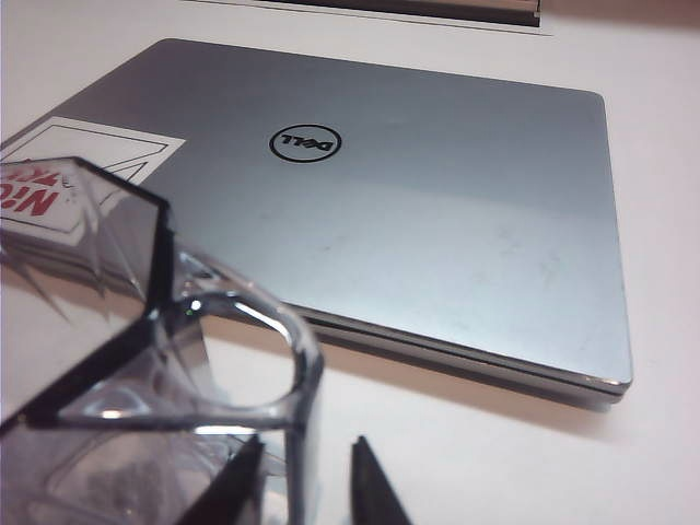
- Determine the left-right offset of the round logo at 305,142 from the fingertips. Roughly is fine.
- Close to 24 mm left.
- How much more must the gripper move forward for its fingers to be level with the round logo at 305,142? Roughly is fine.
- 208 mm more.
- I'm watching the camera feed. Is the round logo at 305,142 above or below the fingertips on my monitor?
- The round logo at 305,142 appears above the fingertips in the image.
